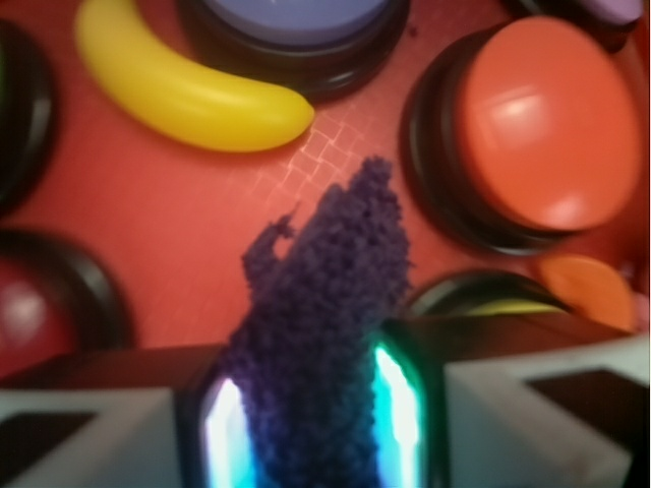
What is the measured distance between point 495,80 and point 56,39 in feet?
0.52

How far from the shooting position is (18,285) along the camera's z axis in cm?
9.7

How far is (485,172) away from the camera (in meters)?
0.10

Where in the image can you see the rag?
(322,316)

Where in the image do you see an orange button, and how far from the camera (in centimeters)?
[534, 127], 9.9 centimeters

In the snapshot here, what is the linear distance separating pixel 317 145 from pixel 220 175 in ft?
0.12

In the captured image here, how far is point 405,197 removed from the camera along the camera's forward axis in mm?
127

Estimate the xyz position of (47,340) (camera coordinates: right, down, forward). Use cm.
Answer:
(-8.2, 2.9, 9.9)

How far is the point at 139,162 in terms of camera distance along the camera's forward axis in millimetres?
121

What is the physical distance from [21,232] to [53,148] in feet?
0.11

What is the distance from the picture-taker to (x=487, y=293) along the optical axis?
0.361 ft

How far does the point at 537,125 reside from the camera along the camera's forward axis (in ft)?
0.33

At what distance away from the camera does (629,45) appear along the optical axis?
0.444ft

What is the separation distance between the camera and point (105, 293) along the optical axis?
114 mm

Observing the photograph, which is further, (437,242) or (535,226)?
(437,242)

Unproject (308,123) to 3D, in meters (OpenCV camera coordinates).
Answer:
(0.000, -0.044, 0.118)

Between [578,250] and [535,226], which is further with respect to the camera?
[578,250]

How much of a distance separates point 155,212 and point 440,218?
0.10 metres
